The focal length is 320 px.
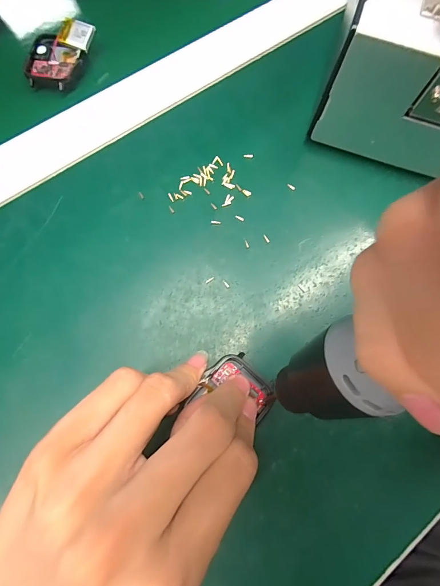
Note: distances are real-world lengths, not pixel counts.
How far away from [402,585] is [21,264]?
385 mm

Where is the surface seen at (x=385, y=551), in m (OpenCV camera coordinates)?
(0.084, 0.132, 0.165)

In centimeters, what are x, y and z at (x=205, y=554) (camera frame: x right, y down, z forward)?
(-0.5, 8.5, 10.5)

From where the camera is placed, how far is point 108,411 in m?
0.128

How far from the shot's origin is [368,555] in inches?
6.52

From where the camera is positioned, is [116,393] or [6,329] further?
[6,329]

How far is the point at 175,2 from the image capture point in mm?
544

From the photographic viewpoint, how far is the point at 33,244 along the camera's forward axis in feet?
0.659

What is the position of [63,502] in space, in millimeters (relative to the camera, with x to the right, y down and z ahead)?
(-50, 67, 103)

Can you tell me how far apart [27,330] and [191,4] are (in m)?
0.633

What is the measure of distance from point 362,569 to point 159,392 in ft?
0.471

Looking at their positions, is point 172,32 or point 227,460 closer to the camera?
point 227,460

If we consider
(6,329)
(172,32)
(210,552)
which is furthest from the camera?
(172,32)

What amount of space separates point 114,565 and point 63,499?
0.087ft

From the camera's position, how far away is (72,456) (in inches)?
4.52

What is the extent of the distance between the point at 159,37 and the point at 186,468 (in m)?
0.694

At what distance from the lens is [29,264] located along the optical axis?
0.198 metres

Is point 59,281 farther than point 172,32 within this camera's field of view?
No

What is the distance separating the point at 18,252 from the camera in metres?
0.198

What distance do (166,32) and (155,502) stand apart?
27.79 inches

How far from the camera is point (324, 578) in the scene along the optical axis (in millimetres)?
163

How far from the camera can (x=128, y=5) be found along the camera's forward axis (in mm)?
532

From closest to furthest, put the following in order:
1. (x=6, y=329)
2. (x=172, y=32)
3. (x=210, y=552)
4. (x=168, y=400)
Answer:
1. (x=210, y=552)
2. (x=168, y=400)
3. (x=6, y=329)
4. (x=172, y=32)
